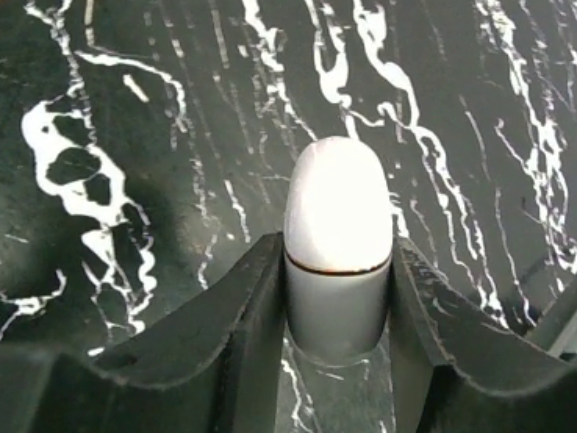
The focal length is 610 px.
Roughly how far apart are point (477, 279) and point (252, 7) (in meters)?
0.191

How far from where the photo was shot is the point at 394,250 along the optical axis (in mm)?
129

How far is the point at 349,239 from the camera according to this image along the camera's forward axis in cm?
12.2

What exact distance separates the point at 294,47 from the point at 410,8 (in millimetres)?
96

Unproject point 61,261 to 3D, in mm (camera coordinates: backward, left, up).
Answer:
(-189, 67, -13)

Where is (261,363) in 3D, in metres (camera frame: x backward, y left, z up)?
(-0.102, 0.004, -0.024)

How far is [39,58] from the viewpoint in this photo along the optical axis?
0.191 meters

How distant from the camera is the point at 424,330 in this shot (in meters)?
0.088

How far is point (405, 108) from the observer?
12.16 inches

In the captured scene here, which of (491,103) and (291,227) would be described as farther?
(491,103)

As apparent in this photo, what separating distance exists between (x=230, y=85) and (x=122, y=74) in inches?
1.74

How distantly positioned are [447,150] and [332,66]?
9.2cm

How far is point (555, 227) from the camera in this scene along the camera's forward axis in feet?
1.325

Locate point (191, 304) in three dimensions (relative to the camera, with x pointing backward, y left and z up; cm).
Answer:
(-10.1, 1.5, -1.4)

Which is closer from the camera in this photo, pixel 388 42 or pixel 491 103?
pixel 388 42

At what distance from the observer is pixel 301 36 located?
265 mm

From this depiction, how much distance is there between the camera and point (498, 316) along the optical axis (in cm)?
34.2

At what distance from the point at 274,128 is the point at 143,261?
7.9 centimetres

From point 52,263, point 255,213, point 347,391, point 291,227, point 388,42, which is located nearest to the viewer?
point 291,227

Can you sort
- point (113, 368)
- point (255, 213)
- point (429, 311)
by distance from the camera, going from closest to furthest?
point (113, 368) < point (429, 311) < point (255, 213)

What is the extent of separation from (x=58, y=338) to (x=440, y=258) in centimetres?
19.3

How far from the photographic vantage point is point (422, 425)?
71 mm

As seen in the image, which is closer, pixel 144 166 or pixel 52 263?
pixel 52 263
